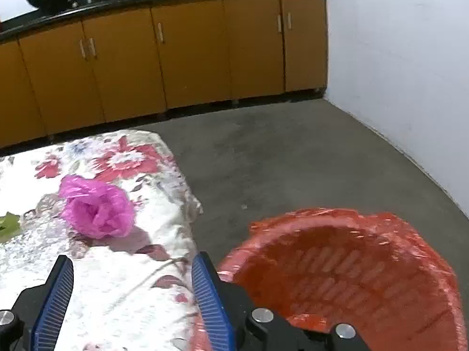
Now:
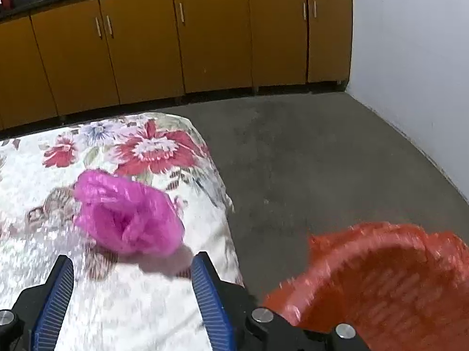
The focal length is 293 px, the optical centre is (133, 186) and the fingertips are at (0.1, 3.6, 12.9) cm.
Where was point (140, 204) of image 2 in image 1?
[103, 197]
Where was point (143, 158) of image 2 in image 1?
[115, 168]
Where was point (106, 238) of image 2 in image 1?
[83, 226]
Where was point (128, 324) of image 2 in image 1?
[99, 288]
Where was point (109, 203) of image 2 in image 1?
[82, 197]
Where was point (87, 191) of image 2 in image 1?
[67, 190]
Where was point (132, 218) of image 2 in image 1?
[99, 208]
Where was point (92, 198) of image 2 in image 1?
[71, 195]
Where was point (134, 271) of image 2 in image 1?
[105, 251]
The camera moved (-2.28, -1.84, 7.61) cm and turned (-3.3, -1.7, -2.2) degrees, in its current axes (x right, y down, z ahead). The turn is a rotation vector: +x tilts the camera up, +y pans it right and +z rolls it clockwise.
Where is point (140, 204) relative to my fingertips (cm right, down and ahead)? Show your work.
In image 1: (103, 197)
Lens distortion: small
With the camera's turn undone = (103, 197) rotated by (3.3, 1.7, 2.2) degrees = (112, 179)
Parallax in x = 112 - 140 = -28 px
Pixels from centre = 112 - 133 = -21 px
Depth = (focal length × move right - pixels from centre × move ahead) / parallax = (293 × (-2.28) - (-21) × 7.61) / (-28) = (-668.04 - (-159.81)) / (-28) = -508.23 / (-28) = 18.2 cm
Right of the camera = (x - centre x) × depth / focal length = (140 - 133) × 18.2 / 293 = 0.4 cm
Down from the camera = (y - centre y) × depth / focal length = (204 - 186) × 18.2 / 293 = 1.1 cm
Offset = (right, down, depth) - fingertips = (0.4, 1.1, 18.2) - (0.1, 3.6, 12.9) = (0.3, -2.5, 5.3) cm
Would closing now pinch that exact spot? no
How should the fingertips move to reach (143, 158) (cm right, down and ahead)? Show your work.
In image 1: (115, 168)
Lens distortion: small
With the camera's turn undone = (115, 168) rotated by (3.3, 1.7, 2.2) degrees = (125, 151)
Parallax in x = 125 - 143 = -18 px
Pixels from centre = 125 - 133 = -8 px
Depth = (focal length × move right - pixels from centre × move ahead) / parallax = (293 × (-2.28) - (-8) × 7.61) / (-18) = (-668.04 - (-60.88)) / (-18) = -607.16 / (-18) = 33.7 cm
Right of the camera = (x - centre x) × depth / focal length = (143 - 133) × 33.7 / 293 = 1.2 cm
Down from the camera = (y - centre y) × depth / focal length = (158 - 186) × 33.7 / 293 = -3.2 cm
Offset = (right, down, depth) - fingertips = (1.2, -3.2, 33.7) - (0.1, 3.6, 12.9) = (1.1, -6.8, 20.8) cm
Would closing now pinch that exact spot? no
